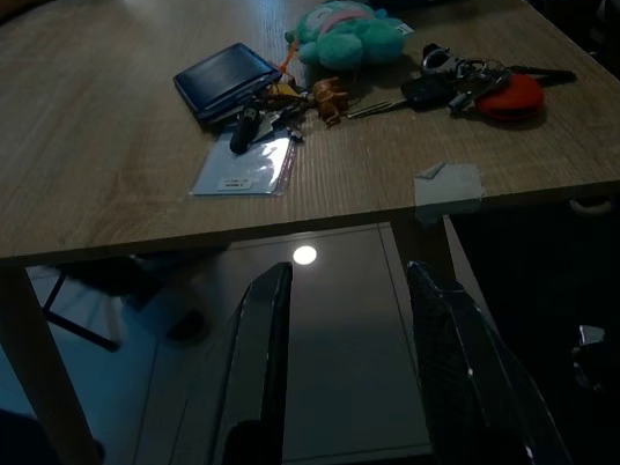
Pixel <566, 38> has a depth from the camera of 353 mm.
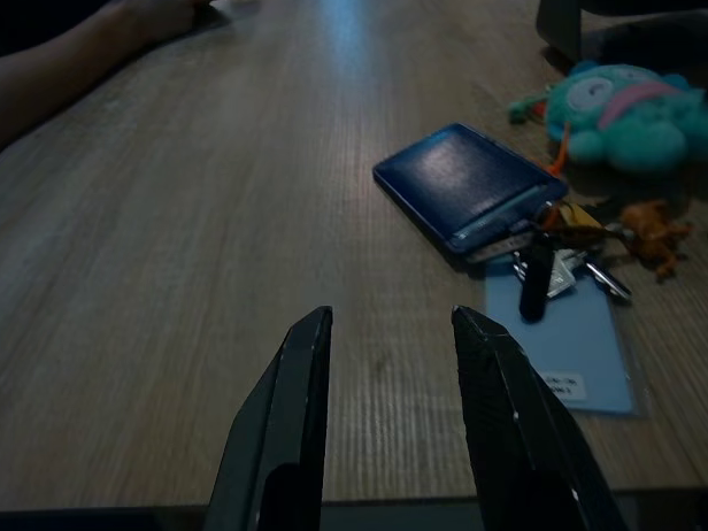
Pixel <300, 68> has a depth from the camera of 428 mm.
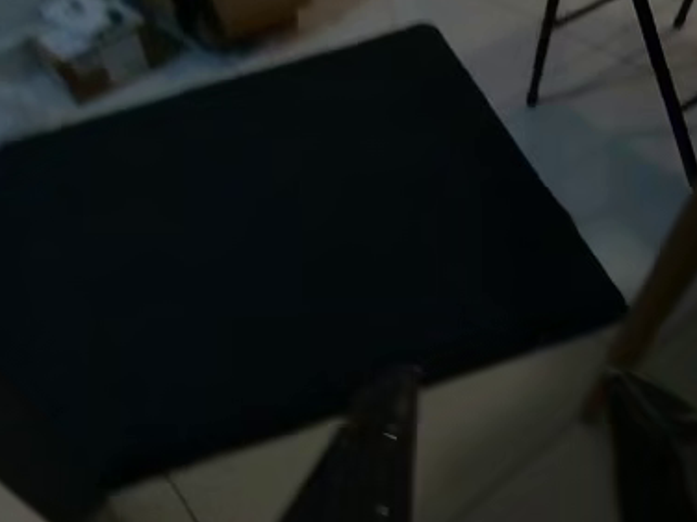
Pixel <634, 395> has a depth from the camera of 94 mm.
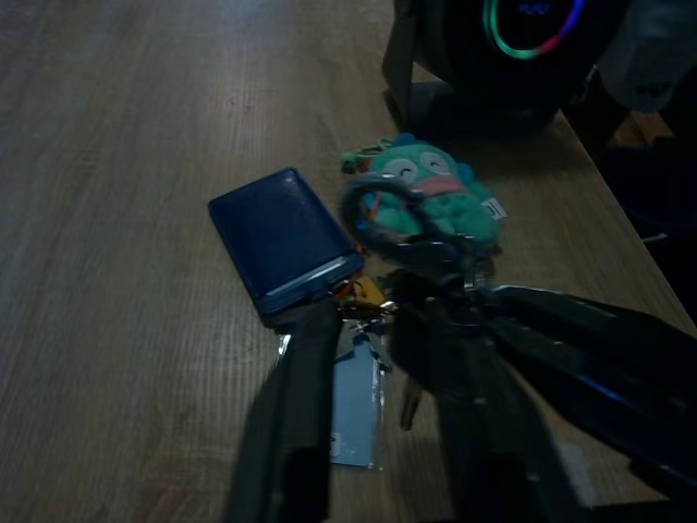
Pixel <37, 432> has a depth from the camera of 204 mm.
